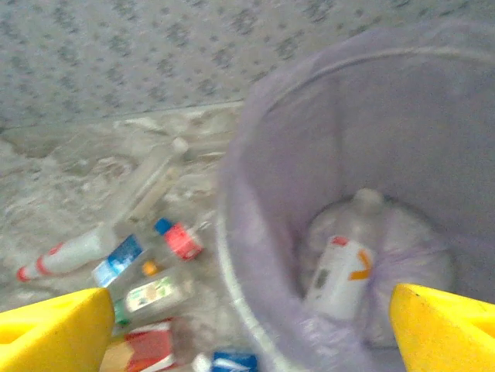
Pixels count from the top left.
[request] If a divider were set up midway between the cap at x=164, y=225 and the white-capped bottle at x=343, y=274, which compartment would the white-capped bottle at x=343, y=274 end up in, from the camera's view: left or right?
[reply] right
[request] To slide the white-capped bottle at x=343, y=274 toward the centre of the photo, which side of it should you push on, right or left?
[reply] right
